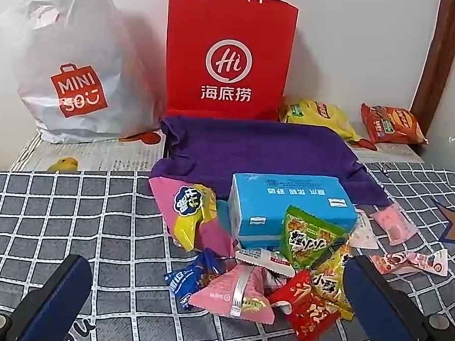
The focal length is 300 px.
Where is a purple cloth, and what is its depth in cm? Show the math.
Pixel: (205, 150)
Endpoints: (167, 155), (364, 167)
Span in pixels = √((364 - 167)² + (167 - 155)²) = 197 px
Actual span ≈ 33.9 cm
Depth = focal length · actual span / span in pixels = 300 · 33.9 / 197 = 51.6 cm
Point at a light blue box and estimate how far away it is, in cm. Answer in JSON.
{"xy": [260, 199], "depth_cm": 36.0}
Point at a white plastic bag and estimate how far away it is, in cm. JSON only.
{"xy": [77, 65], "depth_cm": 44.3}
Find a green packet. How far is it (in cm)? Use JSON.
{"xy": [307, 234], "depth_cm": 31.1}
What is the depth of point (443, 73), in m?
0.619
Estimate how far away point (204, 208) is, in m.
0.338
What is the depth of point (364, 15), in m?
0.577
